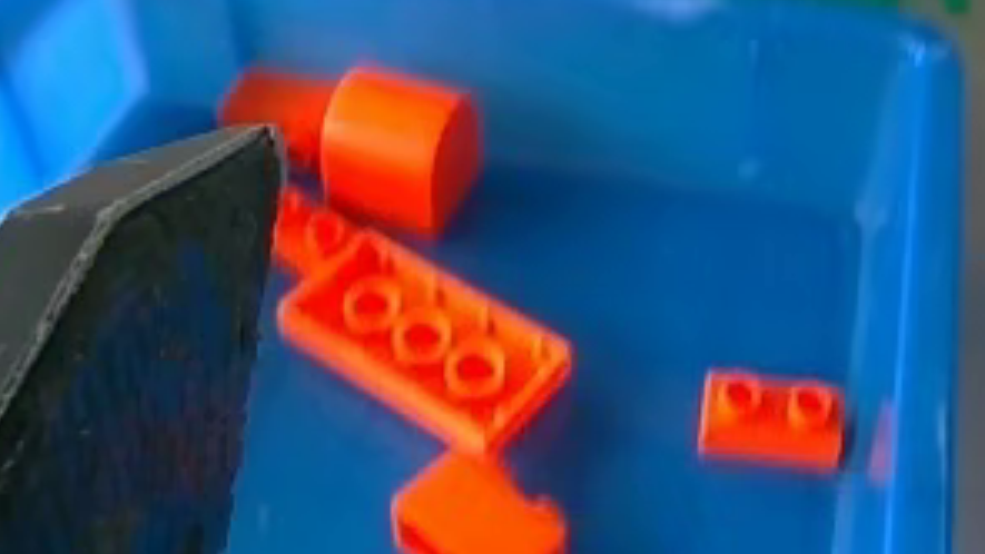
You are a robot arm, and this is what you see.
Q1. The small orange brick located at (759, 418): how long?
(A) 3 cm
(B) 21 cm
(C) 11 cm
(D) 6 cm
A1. A

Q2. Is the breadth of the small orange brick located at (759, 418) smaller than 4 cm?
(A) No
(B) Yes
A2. B

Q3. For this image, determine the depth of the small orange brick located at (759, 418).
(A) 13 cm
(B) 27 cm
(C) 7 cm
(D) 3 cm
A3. B

